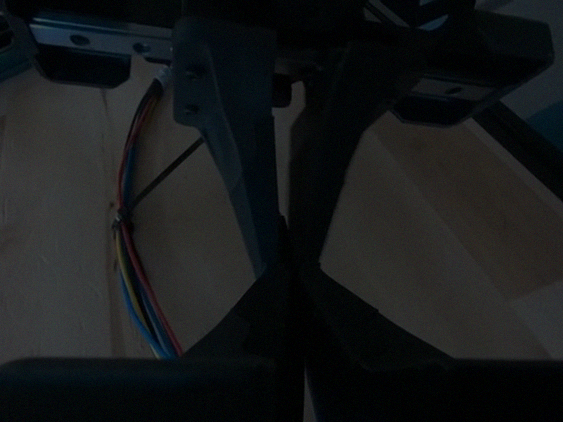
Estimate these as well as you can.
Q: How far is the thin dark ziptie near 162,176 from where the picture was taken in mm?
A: That's 252 mm.
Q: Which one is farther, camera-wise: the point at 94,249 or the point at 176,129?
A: It's the point at 176,129.
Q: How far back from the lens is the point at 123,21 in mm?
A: Somewhere near 118 mm.
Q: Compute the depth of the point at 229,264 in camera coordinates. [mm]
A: Somewhere near 208 mm.
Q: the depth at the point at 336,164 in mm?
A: 121 mm from the camera.
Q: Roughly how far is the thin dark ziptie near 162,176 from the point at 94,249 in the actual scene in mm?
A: The distance is about 64 mm.
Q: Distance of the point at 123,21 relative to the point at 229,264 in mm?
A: 129 mm or so.
